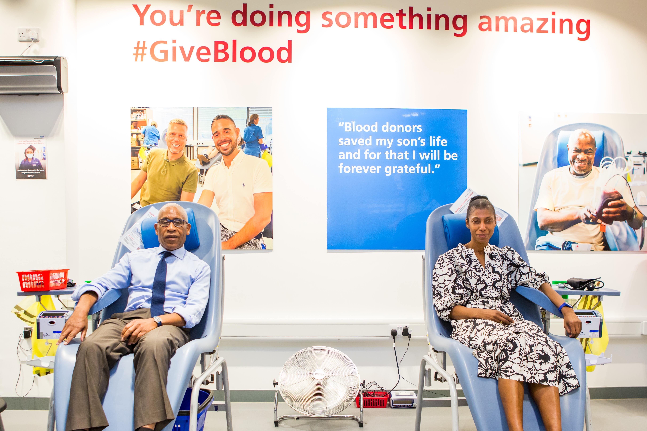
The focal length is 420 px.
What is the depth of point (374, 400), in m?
2.744
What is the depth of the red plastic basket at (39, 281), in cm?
212.1
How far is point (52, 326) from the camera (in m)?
1.923
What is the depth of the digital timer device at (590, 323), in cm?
198.9
